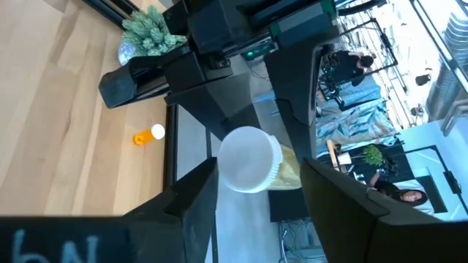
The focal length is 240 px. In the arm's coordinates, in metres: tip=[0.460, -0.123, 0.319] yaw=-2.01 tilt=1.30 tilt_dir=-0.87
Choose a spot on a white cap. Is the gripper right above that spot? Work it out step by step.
White cap: pixel (248, 158)
Where the gripper would land: (255, 169)
Gap right in the image ≈ -0.012 m
Gap up in the image ≈ -0.001 m
Image right, in the arm's axes = (cos(yaw), sin(yaw)) = (cos(-2.01), sin(-2.01)) = (-0.425, -0.905)
Image up, in the arm's axes = (-sin(yaw), cos(yaw)) = (0.905, -0.425)
Move = gap right × image right + gap up × image up = -0.012 × (-0.425, -0.905) + (-0.001) × (0.905, -0.425) = (0.004, 0.011) m
Goal = tip + move = (0.460, -0.123) + (0.004, 0.011) = (0.464, -0.112) m
Distance to move = √(0.004² + 0.011²) = 0.012 m
Lined up (within 0.02 m)? 0.012 < 0.02, so yes
